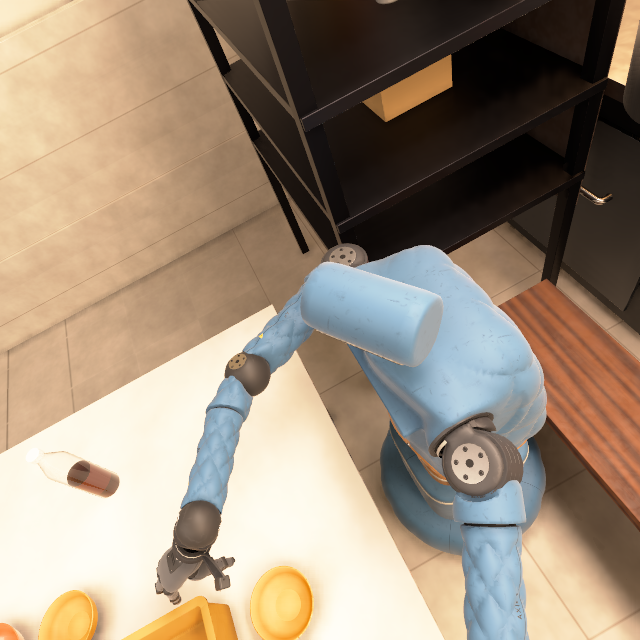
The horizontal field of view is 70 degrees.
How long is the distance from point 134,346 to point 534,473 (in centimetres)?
209.9

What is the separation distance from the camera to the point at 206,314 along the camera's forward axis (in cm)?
256.9

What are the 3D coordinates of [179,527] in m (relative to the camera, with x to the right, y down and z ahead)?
(-0.219, 0.323, 0.708)

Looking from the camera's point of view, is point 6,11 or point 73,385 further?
point 73,385

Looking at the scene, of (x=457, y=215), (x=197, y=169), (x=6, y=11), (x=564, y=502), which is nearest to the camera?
(x=457, y=215)

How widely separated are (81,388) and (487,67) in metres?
2.438

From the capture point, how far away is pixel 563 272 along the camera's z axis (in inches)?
82.76

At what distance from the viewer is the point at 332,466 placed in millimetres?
1122

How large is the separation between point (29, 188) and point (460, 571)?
8.363 feet

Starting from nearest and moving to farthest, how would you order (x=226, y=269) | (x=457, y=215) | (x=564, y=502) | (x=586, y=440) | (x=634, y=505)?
(x=634, y=505) → (x=586, y=440) → (x=457, y=215) → (x=564, y=502) → (x=226, y=269)

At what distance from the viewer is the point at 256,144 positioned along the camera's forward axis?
198.6 centimetres

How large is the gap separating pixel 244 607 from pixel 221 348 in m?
0.701

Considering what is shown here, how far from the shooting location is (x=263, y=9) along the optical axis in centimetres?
74.8

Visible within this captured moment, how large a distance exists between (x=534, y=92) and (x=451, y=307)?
798 mm

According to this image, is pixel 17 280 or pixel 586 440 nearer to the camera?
pixel 586 440

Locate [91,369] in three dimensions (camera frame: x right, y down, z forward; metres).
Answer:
(-1.295, 0.281, 2.577)

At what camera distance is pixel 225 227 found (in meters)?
2.891

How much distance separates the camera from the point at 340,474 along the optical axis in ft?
3.627

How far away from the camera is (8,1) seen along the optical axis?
180.0 centimetres

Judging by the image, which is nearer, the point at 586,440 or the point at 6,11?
the point at 586,440

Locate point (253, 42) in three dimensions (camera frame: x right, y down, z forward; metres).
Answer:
(-0.169, -0.705, 1.154)

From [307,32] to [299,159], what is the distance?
1.069ft

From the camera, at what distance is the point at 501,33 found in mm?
1409
